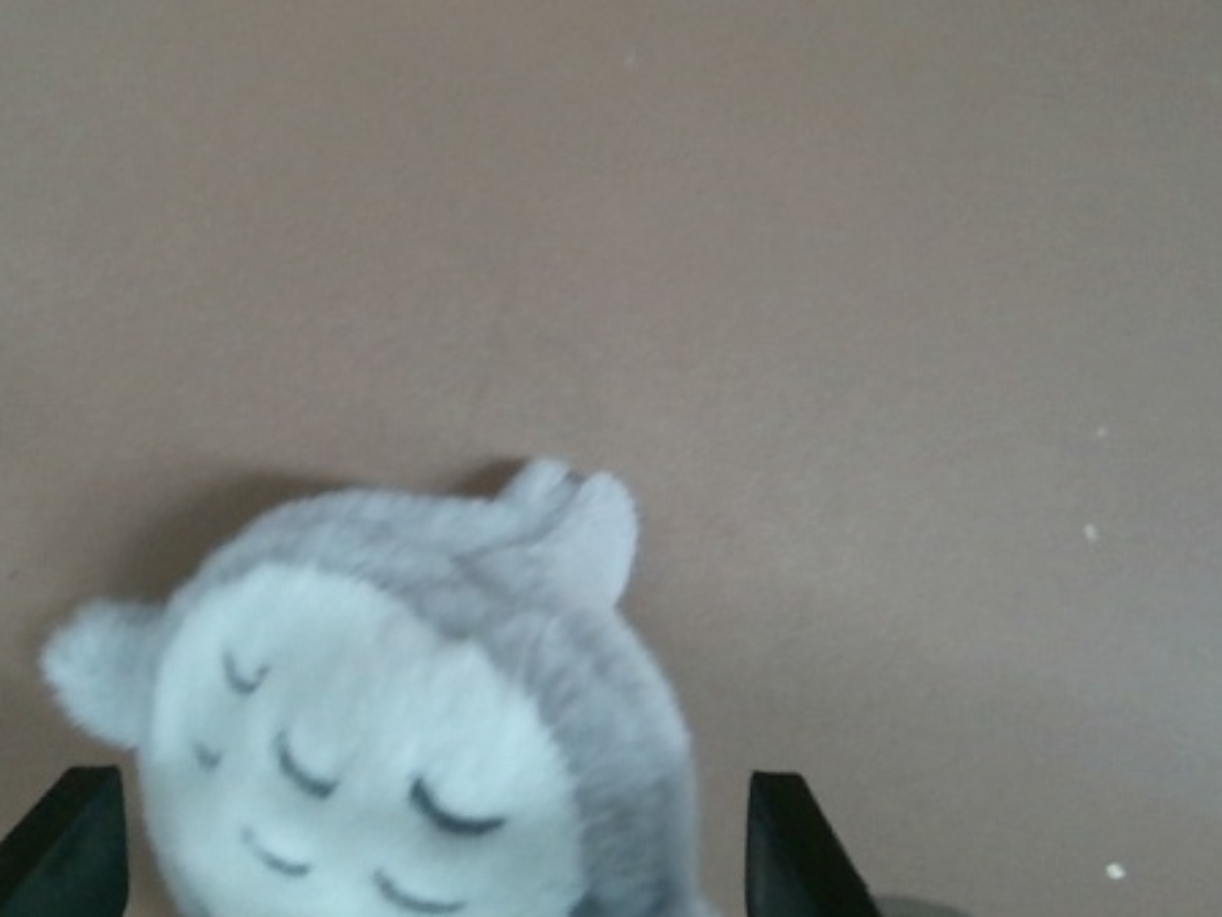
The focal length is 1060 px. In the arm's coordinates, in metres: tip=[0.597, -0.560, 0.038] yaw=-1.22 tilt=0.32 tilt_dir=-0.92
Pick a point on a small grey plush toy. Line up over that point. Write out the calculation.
Small grey plush toy: pixel (410, 790)
Spot straight below the gripper: (436, 831)
Error right in the image: about -0.009 m
Error up in the image: about 0.015 m
Image right, in the arm's axes = (cos(yaw), sin(yaw)) = (cos(-1.22), sin(-1.22)) = (0.344, -0.939)
Image up, in the arm's axes = (-sin(yaw), cos(yaw)) = (0.939, 0.344)
Move = error right * image right + error up * image up = -0.009 * (0.344, -0.939) + 0.015 * (0.939, 0.344) = (0.011, 0.014) m
Target = tip + move = (0.597, -0.560) + (0.011, 0.014) = (0.608, -0.546) m
Length of the move = sqrt(0.011^2 + 0.014^2) = 0.018 m
Already lined up (within 0.02 m)? 0.018 < 0.02, so yes
